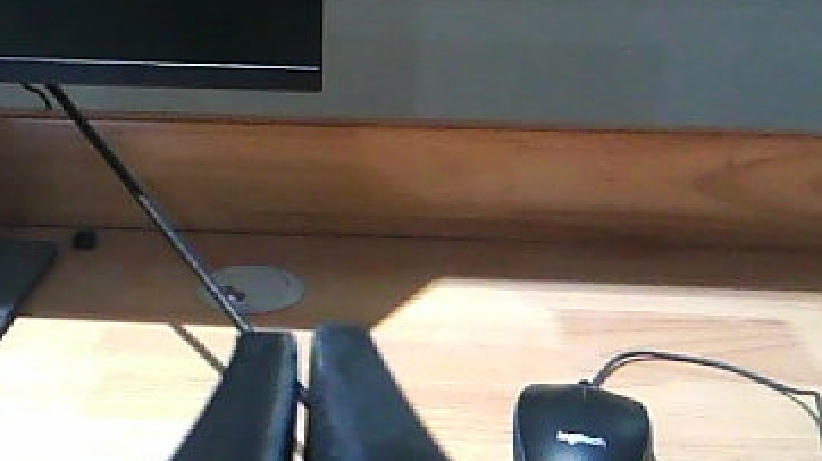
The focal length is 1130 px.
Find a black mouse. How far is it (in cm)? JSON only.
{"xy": [586, 430], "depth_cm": 48.9}
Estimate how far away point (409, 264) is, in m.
0.72
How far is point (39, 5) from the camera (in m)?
0.57
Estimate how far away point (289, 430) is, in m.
0.10
